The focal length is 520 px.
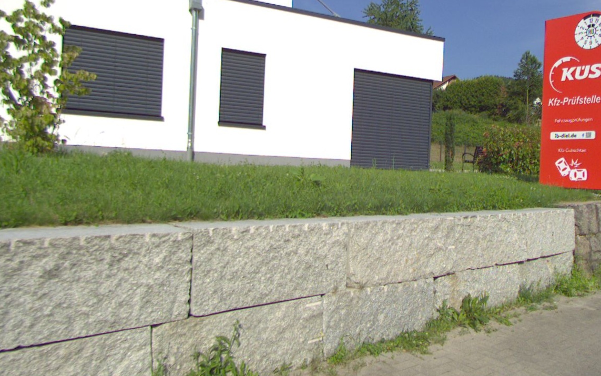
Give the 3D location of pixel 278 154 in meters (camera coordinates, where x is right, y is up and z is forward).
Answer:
(-0.45, 0.67, 10.98)

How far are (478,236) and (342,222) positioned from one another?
176 cm

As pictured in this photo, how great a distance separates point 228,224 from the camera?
334 centimetres

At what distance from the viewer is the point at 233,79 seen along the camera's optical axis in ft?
34.8

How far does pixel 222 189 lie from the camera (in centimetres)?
449

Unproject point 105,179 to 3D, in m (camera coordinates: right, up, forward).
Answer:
(-1.55, 0.07, 4.34)

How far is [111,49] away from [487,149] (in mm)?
9116

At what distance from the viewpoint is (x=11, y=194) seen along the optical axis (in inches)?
138

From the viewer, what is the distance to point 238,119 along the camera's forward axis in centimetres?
1069

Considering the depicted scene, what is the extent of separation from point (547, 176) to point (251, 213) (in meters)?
7.30

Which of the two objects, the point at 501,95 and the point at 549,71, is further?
the point at 501,95

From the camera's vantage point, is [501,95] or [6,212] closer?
[6,212]

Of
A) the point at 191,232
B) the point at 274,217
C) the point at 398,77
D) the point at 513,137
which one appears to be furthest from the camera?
the point at 513,137

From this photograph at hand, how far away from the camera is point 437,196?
17.9 ft

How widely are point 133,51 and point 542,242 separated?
304 inches

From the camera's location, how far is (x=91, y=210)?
3.34 m

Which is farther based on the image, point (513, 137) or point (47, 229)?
point (513, 137)

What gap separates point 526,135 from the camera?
13.5 meters

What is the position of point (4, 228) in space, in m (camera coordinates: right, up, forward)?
(-1.59, -0.21, 2.97)

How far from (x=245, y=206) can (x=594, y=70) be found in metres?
7.51

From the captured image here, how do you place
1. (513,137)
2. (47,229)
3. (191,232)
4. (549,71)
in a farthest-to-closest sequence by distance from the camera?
(513,137), (549,71), (191,232), (47,229)

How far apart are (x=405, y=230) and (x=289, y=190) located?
1144mm

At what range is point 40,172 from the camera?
14.6 ft
